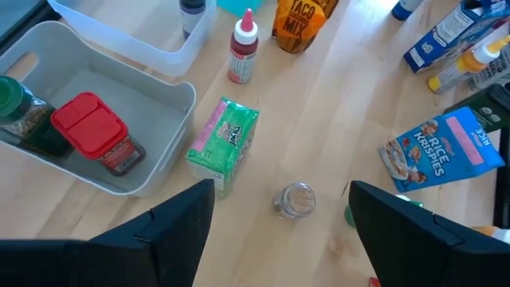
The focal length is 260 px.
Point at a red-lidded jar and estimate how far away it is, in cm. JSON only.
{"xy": [92, 127], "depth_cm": 24.8}
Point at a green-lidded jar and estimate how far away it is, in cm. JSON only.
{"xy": [25, 110], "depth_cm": 22.9}
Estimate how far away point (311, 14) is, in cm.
35.4
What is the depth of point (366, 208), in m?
0.092
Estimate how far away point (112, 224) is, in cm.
30.1
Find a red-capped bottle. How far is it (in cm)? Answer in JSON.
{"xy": [243, 40], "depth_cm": 30.7}
